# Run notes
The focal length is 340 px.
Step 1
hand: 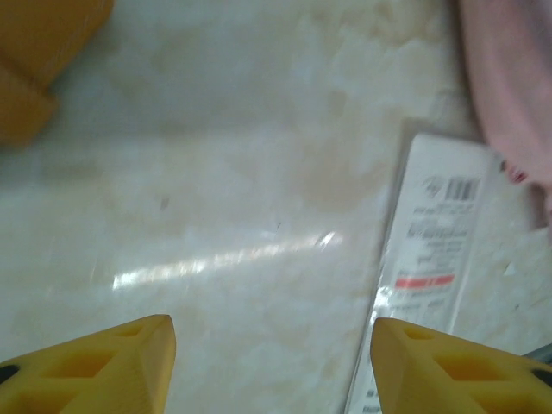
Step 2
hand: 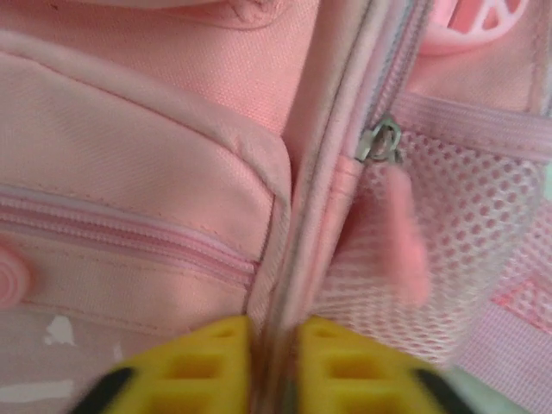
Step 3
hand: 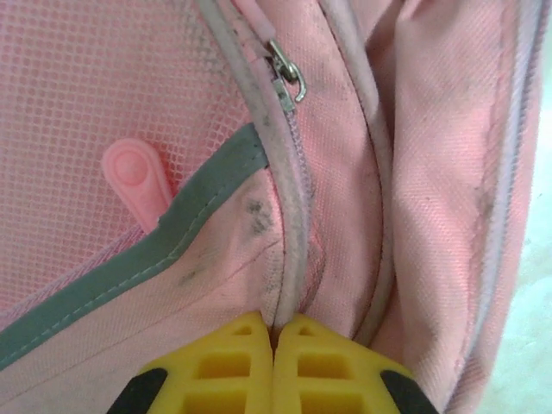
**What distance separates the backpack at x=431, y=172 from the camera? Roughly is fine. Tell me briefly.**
It's roughly 7 centimetres from the lens.

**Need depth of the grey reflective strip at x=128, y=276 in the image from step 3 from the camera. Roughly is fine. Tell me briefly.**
Roughly 10 centimetres.

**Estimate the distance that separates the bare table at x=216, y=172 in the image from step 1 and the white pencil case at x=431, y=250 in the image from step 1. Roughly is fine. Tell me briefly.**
15 centimetres or so.

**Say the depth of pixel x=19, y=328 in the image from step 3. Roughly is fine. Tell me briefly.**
Pixel x=19, y=328 in the image from step 3 sits about 11 centimetres away.

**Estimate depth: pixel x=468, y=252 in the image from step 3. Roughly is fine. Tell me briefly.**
7 centimetres or so.

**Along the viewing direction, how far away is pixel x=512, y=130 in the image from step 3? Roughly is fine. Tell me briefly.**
Looks like 7 centimetres.

